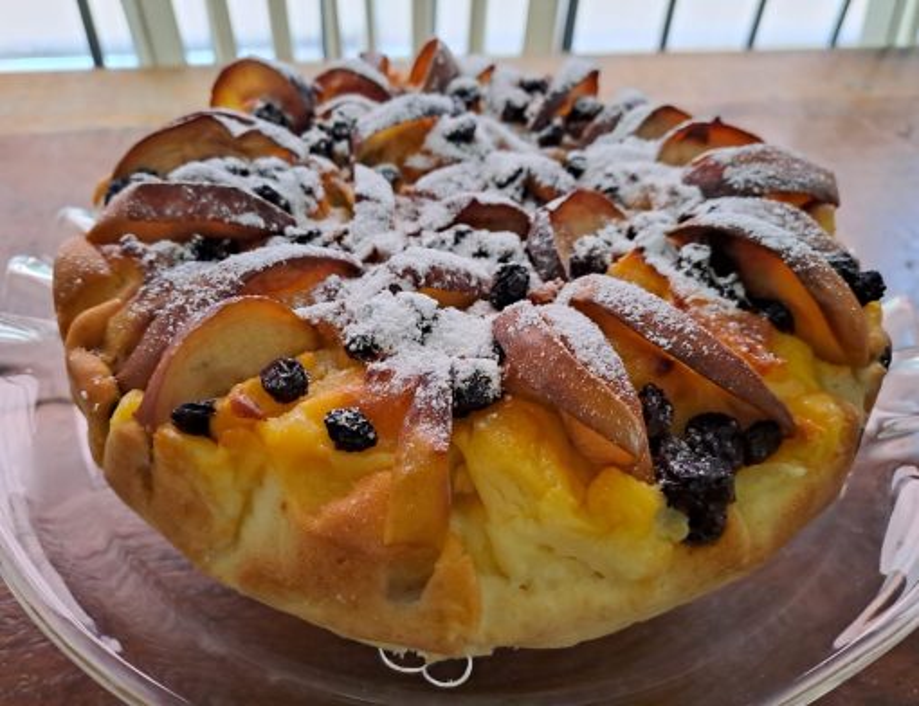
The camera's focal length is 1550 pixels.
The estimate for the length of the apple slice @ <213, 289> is 63mm.
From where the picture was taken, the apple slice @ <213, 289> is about 405mm away.
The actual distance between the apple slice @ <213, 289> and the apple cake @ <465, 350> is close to 70mm.
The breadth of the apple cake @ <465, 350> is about 213mm.
